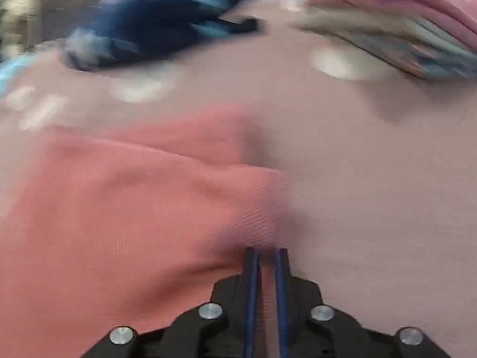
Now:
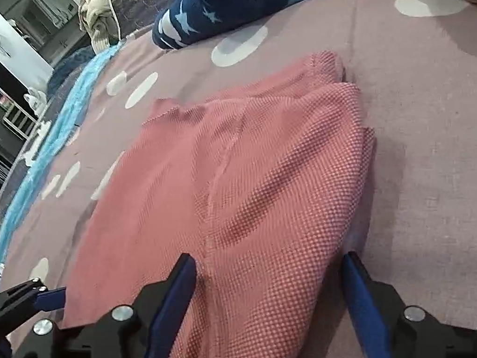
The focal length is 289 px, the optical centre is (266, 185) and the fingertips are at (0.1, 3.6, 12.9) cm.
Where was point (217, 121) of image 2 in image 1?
[119, 167]
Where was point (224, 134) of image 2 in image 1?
[125, 183]
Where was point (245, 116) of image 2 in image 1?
[148, 168]
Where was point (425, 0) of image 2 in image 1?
[349, 60]
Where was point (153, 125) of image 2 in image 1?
[53, 156]
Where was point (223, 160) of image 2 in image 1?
[123, 211]
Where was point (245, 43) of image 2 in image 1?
[157, 80]
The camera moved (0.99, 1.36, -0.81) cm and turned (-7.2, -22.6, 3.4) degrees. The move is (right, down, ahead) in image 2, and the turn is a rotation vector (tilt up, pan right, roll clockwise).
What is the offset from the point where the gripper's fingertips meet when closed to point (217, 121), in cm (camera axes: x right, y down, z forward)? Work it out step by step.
Same point in image 1: (119, 167)
Lens distortion: too large to triangulate
Depth by eye ≈ 19.4 cm
Right of the camera = (x - centre x) * depth / focal length = (217 - 266) * 19.4 / 289 = -3.3 cm
Down from the camera = (y - centre y) * depth / focal length = (121 - 185) * 19.4 / 289 = -4.3 cm
Offset = (right, down, depth) - fingertips = (-3.3, -4.3, 19.4) - (0.1, 3.6, 12.9) = (-3.4, -7.9, 6.5) cm
Would the fingertips close on that exact spot? no
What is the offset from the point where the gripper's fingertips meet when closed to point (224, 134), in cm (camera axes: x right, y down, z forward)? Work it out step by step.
Same point in image 1: (125, 183)
Lens distortion: too large to triangulate
Depth by eye ≈ 18.4 cm
Right of the camera = (x - centre x) * depth / focal length = (224 - 266) * 18.4 / 289 = -2.7 cm
Down from the camera = (y - centre y) * depth / focal length = (134 - 185) * 18.4 / 289 = -3.2 cm
Offset = (right, down, depth) - fingertips = (-2.7, -3.2, 18.4) - (0.1, 3.6, 12.9) = (-2.8, -6.8, 5.5) cm
Would the fingertips close on that exact spot? no
